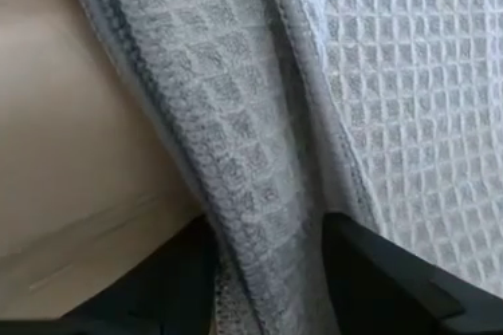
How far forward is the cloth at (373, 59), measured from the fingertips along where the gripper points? 0.8 inches
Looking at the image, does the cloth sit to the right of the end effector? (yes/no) yes
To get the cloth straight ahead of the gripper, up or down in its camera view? up
